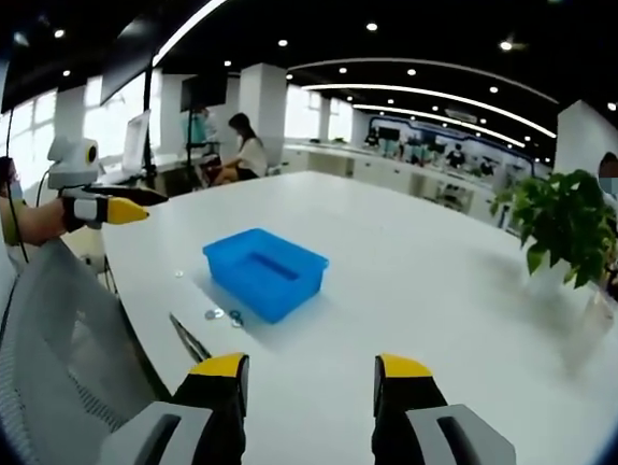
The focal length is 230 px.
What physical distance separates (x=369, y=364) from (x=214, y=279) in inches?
10.61

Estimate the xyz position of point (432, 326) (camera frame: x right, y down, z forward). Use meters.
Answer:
(0.186, 0.138, 0.282)

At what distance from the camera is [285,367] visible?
217mm

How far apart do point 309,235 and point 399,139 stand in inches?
220.99

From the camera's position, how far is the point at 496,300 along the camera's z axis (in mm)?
334

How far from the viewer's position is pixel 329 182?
3.692 feet

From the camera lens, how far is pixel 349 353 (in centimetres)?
24.1

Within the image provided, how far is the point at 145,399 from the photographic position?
0.14 m

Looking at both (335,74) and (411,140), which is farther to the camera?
(411,140)

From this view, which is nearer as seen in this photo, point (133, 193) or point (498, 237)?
point (133, 193)

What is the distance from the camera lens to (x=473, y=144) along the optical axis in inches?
154.22

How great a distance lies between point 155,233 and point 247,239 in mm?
285

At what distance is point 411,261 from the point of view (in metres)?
0.46

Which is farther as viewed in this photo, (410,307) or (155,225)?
(155,225)

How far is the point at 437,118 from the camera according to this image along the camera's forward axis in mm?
4377

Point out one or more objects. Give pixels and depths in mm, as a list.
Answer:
- tweezers (189, 340): 230 mm
- washers (214, 312): 280 mm
- container (264, 270): 378 mm

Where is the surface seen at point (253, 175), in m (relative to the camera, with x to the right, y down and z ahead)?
(-0.579, -0.591, 2.262)

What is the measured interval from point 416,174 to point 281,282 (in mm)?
2782
